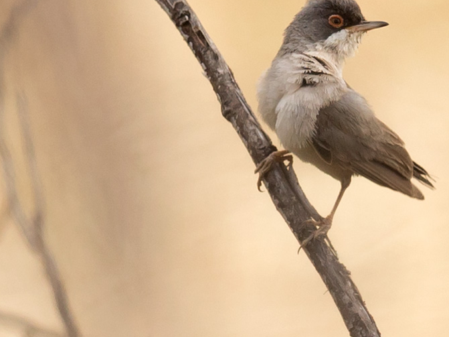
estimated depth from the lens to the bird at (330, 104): 0.289 meters
